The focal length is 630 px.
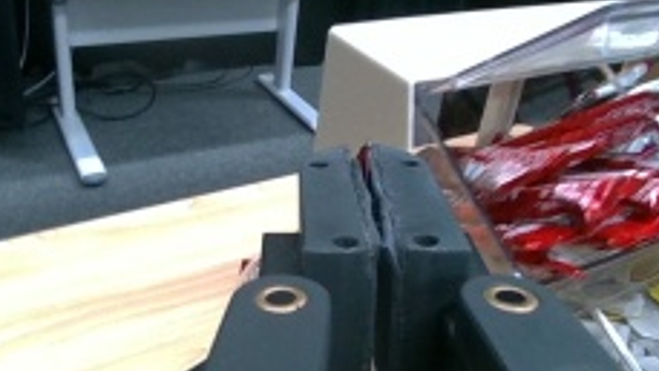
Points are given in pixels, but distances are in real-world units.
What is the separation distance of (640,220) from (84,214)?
1.500 metres

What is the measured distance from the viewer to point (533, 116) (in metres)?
0.311

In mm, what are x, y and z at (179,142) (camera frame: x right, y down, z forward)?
(-463, -134, 1906)

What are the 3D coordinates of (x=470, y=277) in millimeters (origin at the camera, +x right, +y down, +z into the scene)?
(18, 11, 80)

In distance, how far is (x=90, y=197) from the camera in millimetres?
1617

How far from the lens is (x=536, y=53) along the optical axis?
0.736ft

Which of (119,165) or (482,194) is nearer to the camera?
(482,194)

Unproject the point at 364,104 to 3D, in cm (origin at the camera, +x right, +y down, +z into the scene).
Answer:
(1.5, -3.6, 27.7)

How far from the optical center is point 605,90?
1.050 feet

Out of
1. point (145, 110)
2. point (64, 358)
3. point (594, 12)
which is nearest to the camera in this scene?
point (594, 12)

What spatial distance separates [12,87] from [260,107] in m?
0.828

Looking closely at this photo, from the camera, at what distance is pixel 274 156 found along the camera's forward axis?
1.910 m

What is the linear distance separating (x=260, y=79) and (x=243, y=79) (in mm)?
83

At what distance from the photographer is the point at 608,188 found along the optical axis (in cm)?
25.0

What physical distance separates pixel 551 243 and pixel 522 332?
0.174 meters

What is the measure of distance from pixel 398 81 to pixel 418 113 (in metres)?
0.016

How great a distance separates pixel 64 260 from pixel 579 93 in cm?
39.3

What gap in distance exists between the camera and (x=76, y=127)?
1.804m

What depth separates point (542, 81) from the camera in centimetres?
30.6

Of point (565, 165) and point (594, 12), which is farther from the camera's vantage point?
point (565, 165)

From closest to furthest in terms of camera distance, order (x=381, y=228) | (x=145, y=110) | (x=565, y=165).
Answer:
1. (x=381, y=228)
2. (x=565, y=165)
3. (x=145, y=110)

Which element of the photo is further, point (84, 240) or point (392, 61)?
point (84, 240)

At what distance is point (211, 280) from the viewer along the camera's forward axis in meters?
0.498
